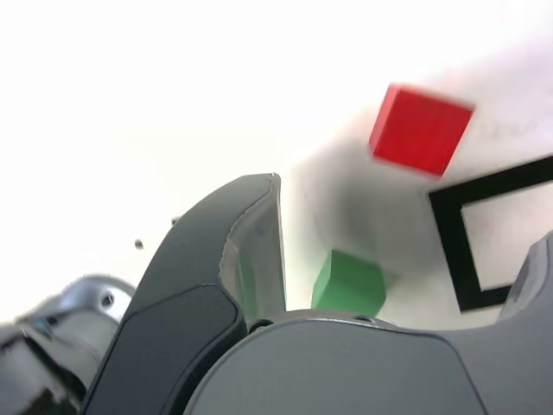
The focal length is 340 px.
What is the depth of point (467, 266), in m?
0.24
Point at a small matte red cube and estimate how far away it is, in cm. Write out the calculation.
Position in the image: (419, 125)
Endpoints: (409, 166), (430, 93)
Size in pixels = sqrt((430 - 409)**2 + (166 - 93)**2) = 76 px
Actual size ~ 3.9 cm
Distance = focal length * actual size / size in pixels = 340 * 3.9 / 76 = 17.4 cm
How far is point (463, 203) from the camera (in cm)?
22.7
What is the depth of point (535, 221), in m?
0.22
